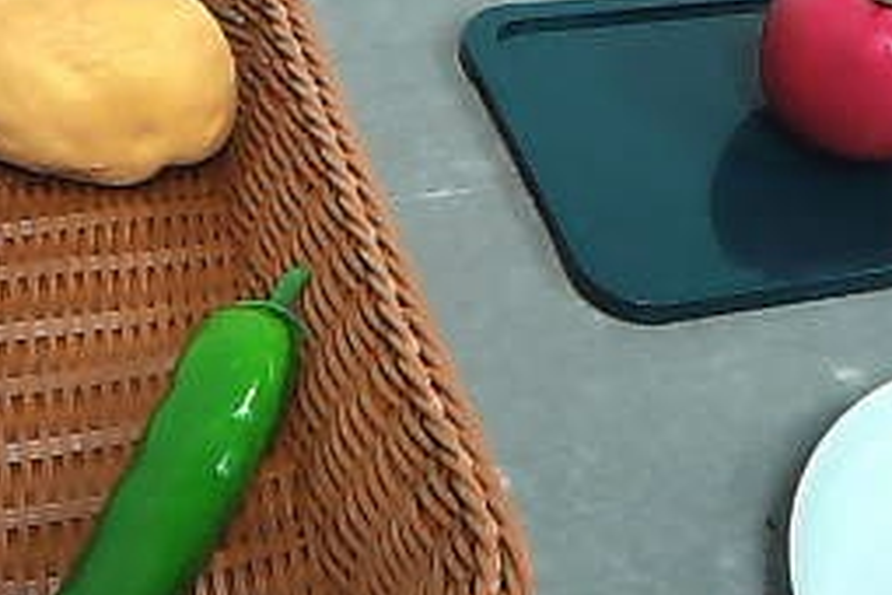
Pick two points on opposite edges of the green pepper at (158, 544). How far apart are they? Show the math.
Real size ~ 2.8 cm
Opposite edges: (105, 507), (200, 573)
Apparent size = sqrt((200 - 105)**2 + (573 - 507)**2) = 116 px
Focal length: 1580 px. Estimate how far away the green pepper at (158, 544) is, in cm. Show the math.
Distance = focal length * real size / apparent size = 1580 * 2.8 / 116 = 38.1 cm
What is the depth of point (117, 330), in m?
0.465
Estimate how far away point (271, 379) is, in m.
0.421
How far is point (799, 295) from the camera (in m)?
0.527
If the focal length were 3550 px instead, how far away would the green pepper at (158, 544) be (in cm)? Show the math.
Distance = focal length * real size / apparent size = 3550 * 2.8 / 116 = 85.7 cm
